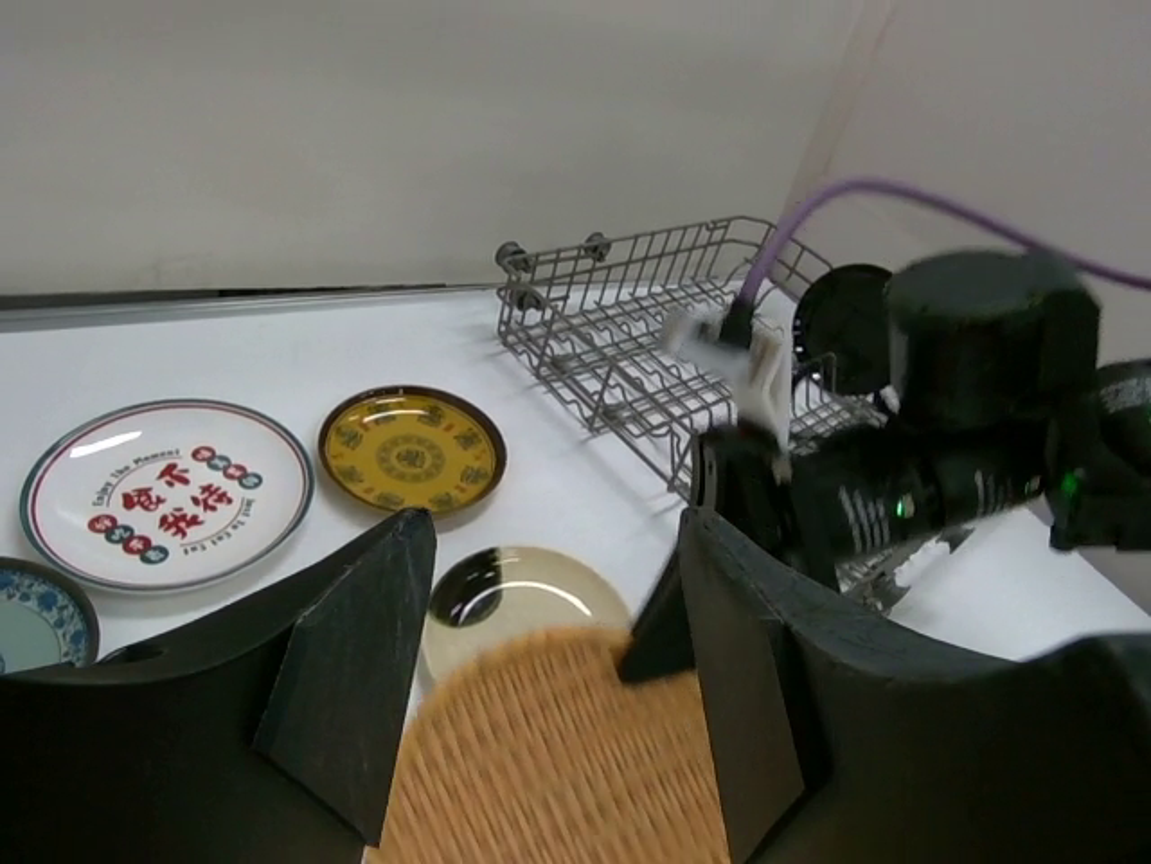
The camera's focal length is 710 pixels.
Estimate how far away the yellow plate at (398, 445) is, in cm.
57.2
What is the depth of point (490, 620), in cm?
49.0
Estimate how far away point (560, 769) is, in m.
0.31
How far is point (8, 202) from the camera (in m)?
0.56
